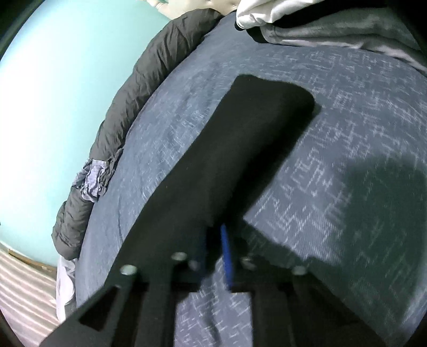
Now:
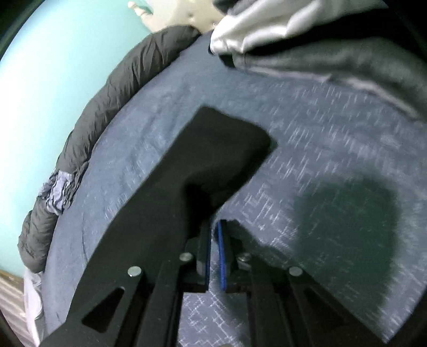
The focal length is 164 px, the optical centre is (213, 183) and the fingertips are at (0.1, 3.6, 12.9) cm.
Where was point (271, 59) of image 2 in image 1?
[301, 29]
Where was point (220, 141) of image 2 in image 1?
[262, 108]
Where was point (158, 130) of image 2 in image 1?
[194, 106]
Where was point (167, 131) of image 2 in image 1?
[204, 106]
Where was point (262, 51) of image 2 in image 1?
[290, 22]
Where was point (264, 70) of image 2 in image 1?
[296, 41]
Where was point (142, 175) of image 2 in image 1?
[181, 150]
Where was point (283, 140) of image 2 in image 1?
[327, 105]
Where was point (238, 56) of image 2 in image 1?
[267, 28]
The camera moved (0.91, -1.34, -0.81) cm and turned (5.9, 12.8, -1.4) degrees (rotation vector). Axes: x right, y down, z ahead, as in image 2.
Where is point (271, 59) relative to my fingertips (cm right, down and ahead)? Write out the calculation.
Same point in image 1: (301, 29)
Lens distortion: too large to triangulate
Depth: about 15.5 cm
Right of the camera: about 7.3 cm
Down from the camera: about -15.7 cm
From the fingertips = (right, down, depth) - fingertips = (7.3, -15.7, 15.5) - (0.1, 3.6, 12.9) = (7.2, -19.3, 2.6) cm
Is that point where the fingertips would close? no
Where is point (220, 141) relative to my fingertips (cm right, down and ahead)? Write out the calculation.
Same point in image 1: (262, 108)
Lens distortion: too large to triangulate
Depth: about 15.5 cm
Right of the camera = (x - centre x) * depth / focal length = (220 - 213) * 15.5 / 164 = 0.7 cm
Down from the camera = (y - centre y) * depth / focal length = (141 - 183) * 15.5 / 164 = -4.0 cm
From the fingertips = (right, down, depth) - fingertips = (0.7, -4.0, 15.5) - (0.1, 3.6, 12.9) = (0.6, -7.6, 2.6) cm
Is that point where the fingertips would close? no
